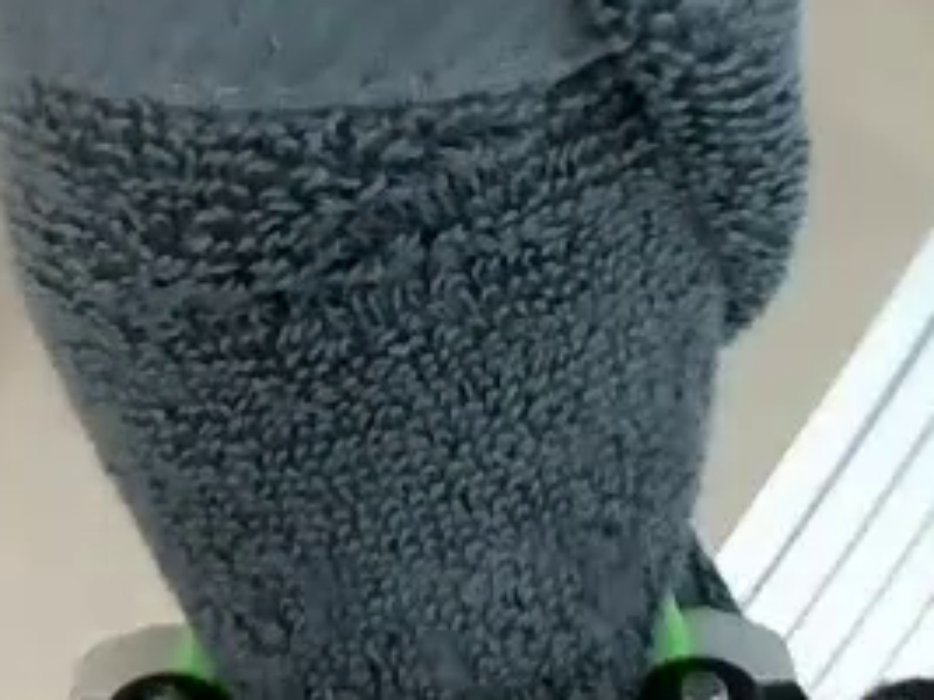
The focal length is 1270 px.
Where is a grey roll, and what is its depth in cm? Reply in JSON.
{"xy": [383, 288], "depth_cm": 8.7}
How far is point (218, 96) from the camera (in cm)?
8.1
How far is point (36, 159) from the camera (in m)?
0.086
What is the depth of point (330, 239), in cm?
8.5
